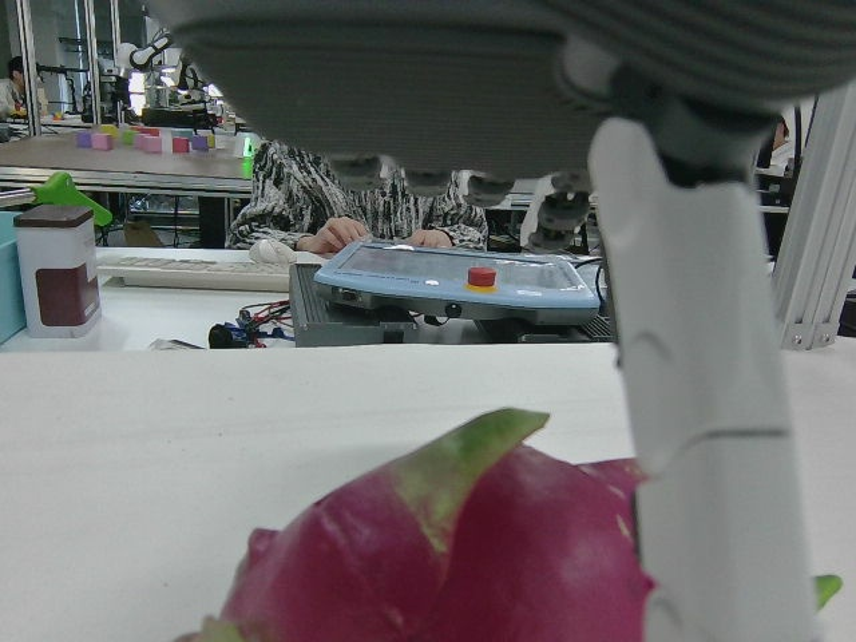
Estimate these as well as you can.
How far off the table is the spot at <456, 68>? Its height is 191 mm.
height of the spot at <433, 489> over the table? It's 97 mm up.
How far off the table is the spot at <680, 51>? It's 193 mm up.
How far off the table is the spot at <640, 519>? It's 142 mm up.
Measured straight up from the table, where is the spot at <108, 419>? It's 0 mm up.
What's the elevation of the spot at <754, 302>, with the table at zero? Its height is 168 mm.
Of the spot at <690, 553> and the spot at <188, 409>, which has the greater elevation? It's the spot at <690, 553>.
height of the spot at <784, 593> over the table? Its height is 141 mm.
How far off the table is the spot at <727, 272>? Its height is 171 mm.
